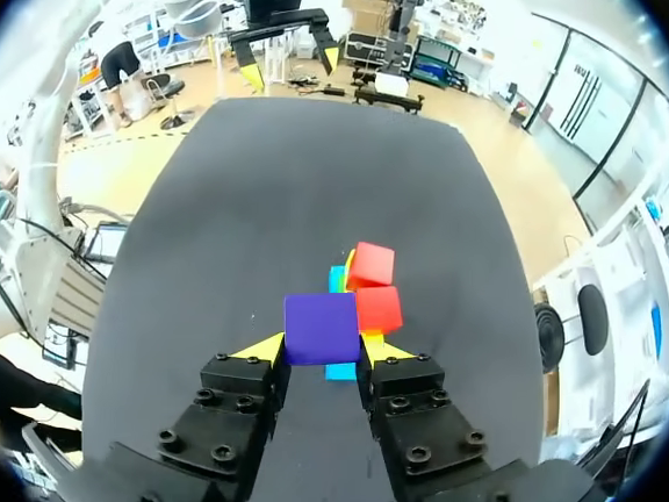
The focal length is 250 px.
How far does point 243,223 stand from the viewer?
1.066 ft

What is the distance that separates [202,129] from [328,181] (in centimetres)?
32.5

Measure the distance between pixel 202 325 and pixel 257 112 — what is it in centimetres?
47.6

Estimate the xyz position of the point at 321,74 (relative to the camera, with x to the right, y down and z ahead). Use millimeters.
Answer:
(-163, -2226, 2527)

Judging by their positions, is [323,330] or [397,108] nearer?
[323,330]

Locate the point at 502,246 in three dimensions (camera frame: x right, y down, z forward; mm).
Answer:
(298, -6, 364)

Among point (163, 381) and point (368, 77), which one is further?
point (368, 77)

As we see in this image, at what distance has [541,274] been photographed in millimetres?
1337

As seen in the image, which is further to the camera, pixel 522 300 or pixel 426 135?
pixel 426 135

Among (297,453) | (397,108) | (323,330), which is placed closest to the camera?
(323,330)

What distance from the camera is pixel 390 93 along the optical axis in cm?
195.9

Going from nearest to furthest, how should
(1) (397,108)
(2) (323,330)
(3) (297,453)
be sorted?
(2) (323,330), (3) (297,453), (1) (397,108)

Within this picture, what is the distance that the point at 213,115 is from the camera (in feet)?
1.54

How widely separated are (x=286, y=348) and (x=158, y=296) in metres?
0.26

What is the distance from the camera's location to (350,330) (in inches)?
3.68

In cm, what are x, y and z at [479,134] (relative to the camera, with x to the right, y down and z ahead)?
(166.2, -133.1, 222.8)

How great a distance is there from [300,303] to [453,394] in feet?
0.85

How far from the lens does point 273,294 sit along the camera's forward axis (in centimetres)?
27.9

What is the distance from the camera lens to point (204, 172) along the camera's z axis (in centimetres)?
36.9

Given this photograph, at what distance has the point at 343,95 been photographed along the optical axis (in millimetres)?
2246

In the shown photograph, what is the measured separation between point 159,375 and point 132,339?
6.2cm

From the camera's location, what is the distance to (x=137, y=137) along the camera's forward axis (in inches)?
63.59

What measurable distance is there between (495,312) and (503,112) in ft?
14.85
